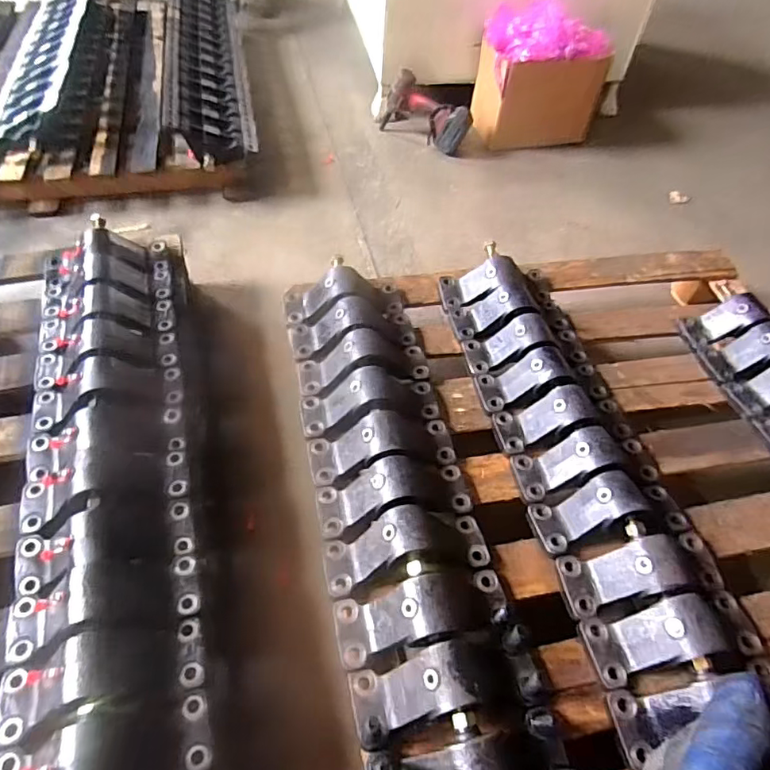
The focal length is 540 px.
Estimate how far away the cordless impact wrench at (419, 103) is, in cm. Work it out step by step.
Edge pixels: (386, 96), (466, 135)
True span parallel to the image plane ≈ 27.1 cm
Span in the image = √((466 - 386)² + (135 - 96)²) = 89 px
Depth = focal length × true span / span in the image = 540 × 27.1 / 89 = 164.4 cm
